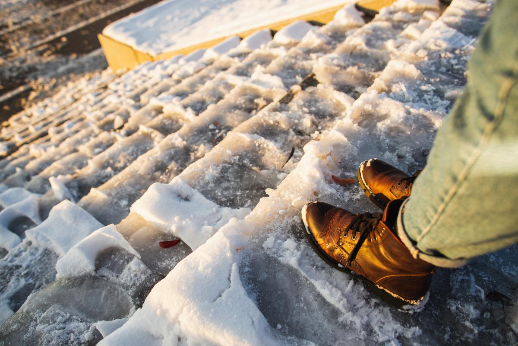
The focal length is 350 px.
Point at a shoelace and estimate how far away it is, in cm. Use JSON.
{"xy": [363, 229], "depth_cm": 64.9}
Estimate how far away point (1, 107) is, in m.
2.77
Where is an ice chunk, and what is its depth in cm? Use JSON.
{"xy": [184, 211], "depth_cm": 82.8}
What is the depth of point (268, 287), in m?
0.67
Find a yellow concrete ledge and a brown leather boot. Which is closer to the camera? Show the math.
Yellow concrete ledge: at (137, 57), depth ≈ 272.9 cm
Brown leather boot: at (367, 248), depth ≈ 63.1 cm
Depths: 63.1 < 272.9
Answer: brown leather boot
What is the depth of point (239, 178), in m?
0.96
